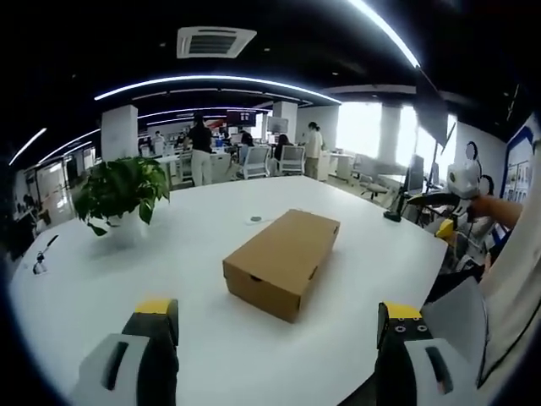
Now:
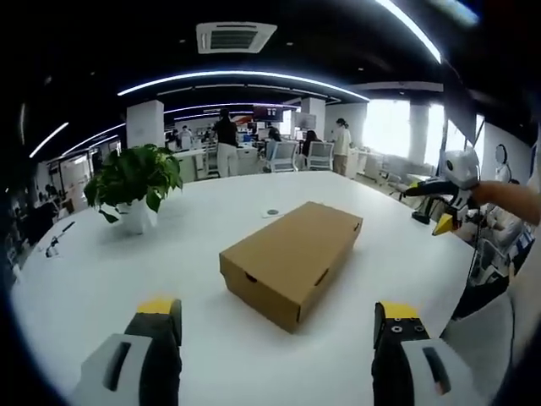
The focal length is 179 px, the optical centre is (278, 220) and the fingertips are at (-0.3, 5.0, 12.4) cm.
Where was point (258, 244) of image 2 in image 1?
[255, 250]
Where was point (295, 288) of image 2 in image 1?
[293, 283]
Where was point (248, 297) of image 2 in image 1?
[248, 296]
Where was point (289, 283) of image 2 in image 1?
[288, 279]
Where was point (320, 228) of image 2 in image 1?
[306, 233]
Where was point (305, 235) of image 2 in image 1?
[294, 240]
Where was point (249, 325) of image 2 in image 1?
[253, 320]
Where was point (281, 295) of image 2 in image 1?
[283, 290]
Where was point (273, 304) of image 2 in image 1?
[275, 299]
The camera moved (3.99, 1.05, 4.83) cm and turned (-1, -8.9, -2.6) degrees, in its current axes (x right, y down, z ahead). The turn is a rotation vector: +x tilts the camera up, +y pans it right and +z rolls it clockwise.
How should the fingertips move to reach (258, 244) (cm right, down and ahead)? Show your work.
Same point in image 1: (255, 250)
Lens distortion: small
Without the rotation = (255, 250) rotated by (1, 8.9, 2.6) degrees = (282, 246)
Disparity in x = 282 - 258 = 24 px
Pixels from centre = 282 - 278 = 4 px
Depth = (focal length × move right - pixels from centre × move ahead) / disparity = (179 × 3.99 - 4 × 4.83) / 24 = (714.21 - 19.32) / 24 = 694.89 / 24 = 29.0 cm
Right of the camera ≈ -3.4 cm
Down from the camera ≈ 4.0 cm
Offset = (right, down, depth) - fingertips = (-3.4, 4.0, 29.0) - (-0.3, 5.0, 12.4) = (-3.1, -1.0, 16.6) cm
Would the fingertips close on that exact spot? no
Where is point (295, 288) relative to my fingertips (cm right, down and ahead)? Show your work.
Same point in image 1: (293, 283)
Lens distortion: small
Without the rotation = (293, 283) rotated by (1, 8.9, 2.6) degrees = (319, 282)
Disparity in x = 319 - 295 = 24 px
Pixels from centre = 319 - 278 = 41 px
Depth = (focal length × move right - pixels from centre × move ahead) / disparity = (179 × 3.99 - 41 × 4.83) / 24 = (714.21 - 198.03) / 24 = 516.18 / 24 = 21.5 cm
Right of the camera ≈ 2.1 cm
Down from the camera ≈ 8.6 cm
Offset = (right, down, depth) - fingertips = (2.1, 8.6, 21.5) - (-0.3, 5.0, 12.4) = (2.4, 3.6, 9.1) cm
Would the fingertips close on that exact spot? no
